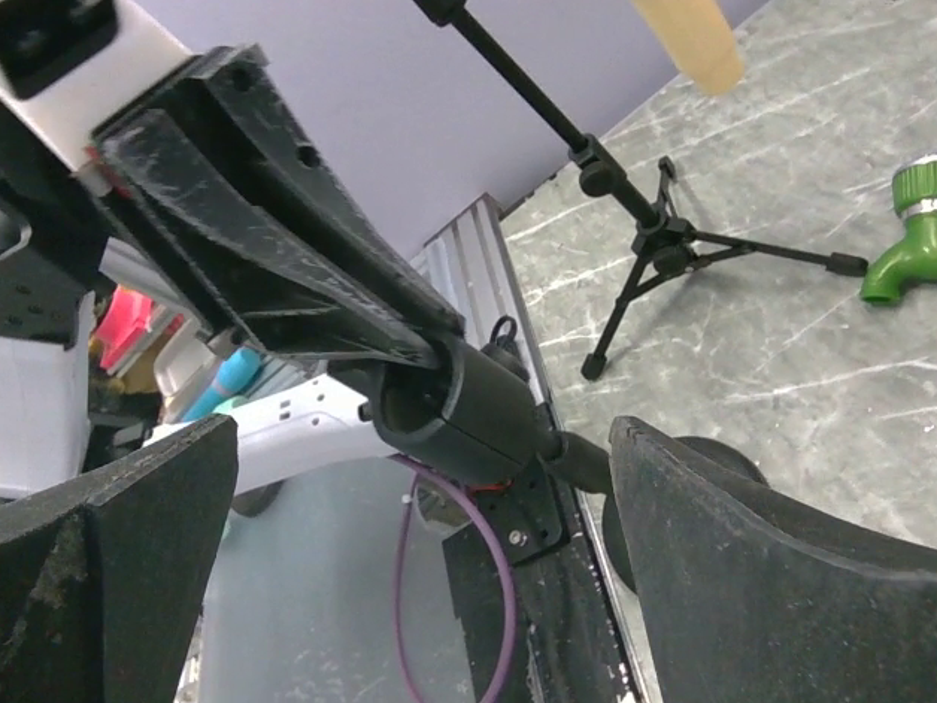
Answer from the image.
### Forward distance along the approach axis, fingertips to the clip seen at (458,408)? Use centimetres. Just the number.
5.0

### left/right distance from the fingertips to the clip seen at (458,408)
Use centimetres.
right 1.0

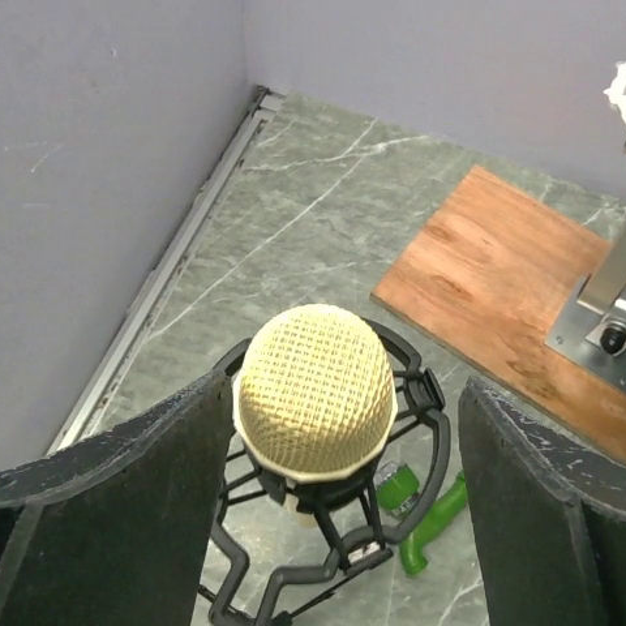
### left/right distance from the fingertips to the microphone seen at (313,389)
Use centimetres.
left 0.8

